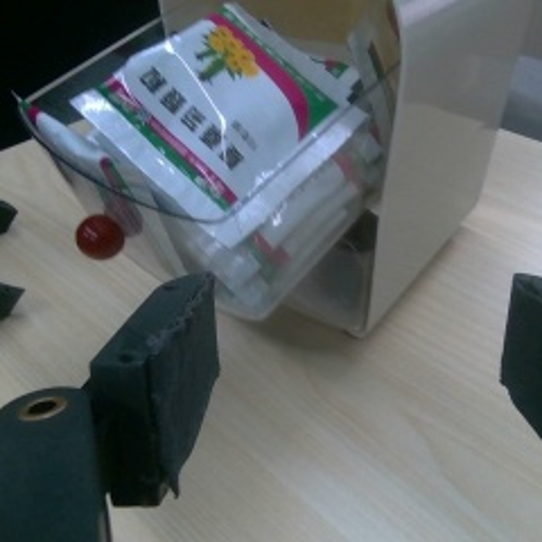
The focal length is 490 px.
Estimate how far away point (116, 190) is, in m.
0.159
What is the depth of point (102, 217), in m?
0.181
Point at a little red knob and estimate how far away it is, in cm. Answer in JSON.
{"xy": [102, 235], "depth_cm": 18.0}
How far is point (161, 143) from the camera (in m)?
0.161
